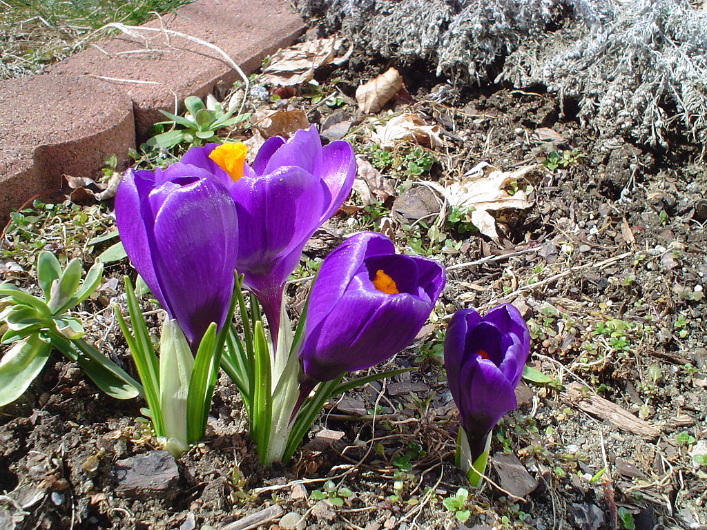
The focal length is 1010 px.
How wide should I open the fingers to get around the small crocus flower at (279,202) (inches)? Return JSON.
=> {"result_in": 2}
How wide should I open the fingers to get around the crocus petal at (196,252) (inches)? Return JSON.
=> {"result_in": 1}
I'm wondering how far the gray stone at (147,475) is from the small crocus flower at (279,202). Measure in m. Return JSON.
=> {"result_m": 0.10}
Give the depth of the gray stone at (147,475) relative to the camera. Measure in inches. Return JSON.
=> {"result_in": 13}
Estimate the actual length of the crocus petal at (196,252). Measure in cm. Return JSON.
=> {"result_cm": 5}
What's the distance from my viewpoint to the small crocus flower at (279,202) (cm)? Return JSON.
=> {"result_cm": 30}
